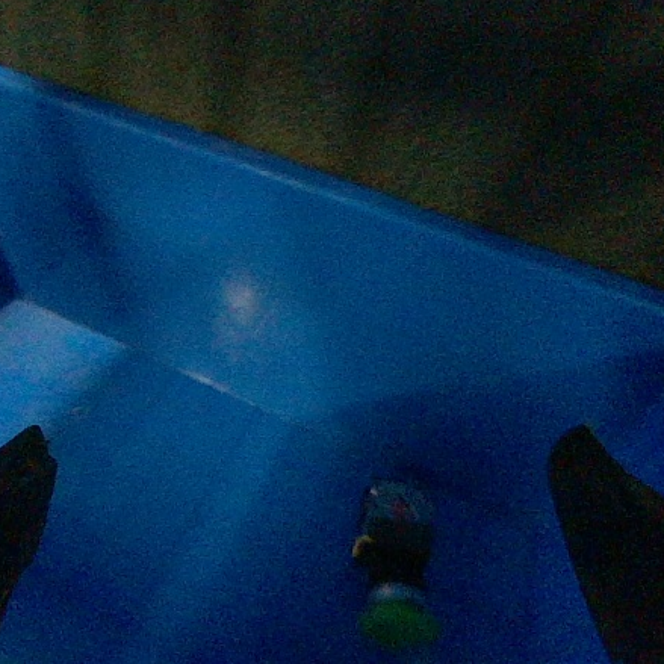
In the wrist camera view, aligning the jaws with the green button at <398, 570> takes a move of 6.3 cm to the right and 19.1 cm down.
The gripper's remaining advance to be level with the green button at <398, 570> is 12.0 cm.
